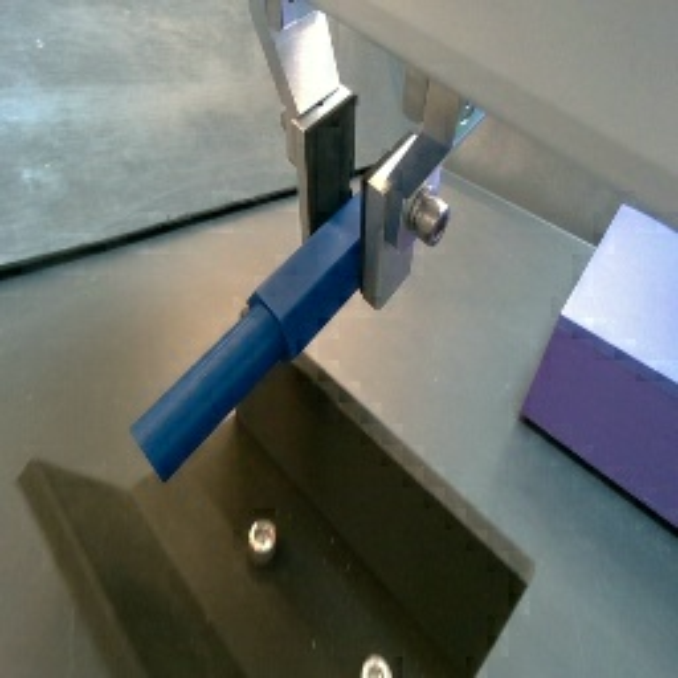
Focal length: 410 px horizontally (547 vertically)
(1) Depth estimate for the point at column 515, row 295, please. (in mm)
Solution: The point at column 515, row 295 sits about 335 millimeters away.
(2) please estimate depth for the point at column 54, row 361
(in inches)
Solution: Close to 7.8 inches.
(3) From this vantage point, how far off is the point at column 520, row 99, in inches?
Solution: It's 2.6 inches away.
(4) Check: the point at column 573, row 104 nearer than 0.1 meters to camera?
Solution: yes
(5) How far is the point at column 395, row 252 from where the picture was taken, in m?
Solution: Close to 0.136 meters.
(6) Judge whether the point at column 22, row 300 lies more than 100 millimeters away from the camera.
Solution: yes
